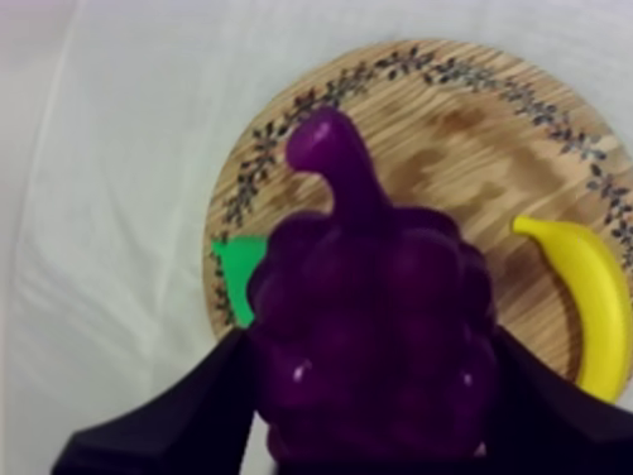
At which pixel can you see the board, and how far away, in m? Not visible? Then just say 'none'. (471, 140), 0.306 m
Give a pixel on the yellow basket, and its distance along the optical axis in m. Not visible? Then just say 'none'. none
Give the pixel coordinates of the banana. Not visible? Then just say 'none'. (595, 297)
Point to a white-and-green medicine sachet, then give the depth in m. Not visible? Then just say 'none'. none
